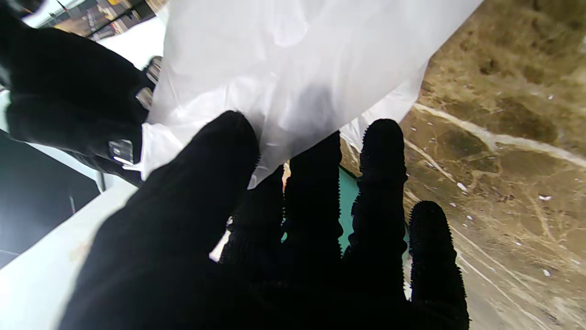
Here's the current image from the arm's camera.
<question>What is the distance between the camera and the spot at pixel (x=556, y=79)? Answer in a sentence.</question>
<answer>That's 78 millimetres.</answer>
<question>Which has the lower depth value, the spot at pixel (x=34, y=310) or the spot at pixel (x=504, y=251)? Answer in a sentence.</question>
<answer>The spot at pixel (x=504, y=251) is nearer.</answer>
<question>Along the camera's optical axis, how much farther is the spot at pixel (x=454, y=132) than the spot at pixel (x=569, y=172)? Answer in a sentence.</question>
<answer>The spot at pixel (x=454, y=132) is farther by 34 millimetres.</answer>
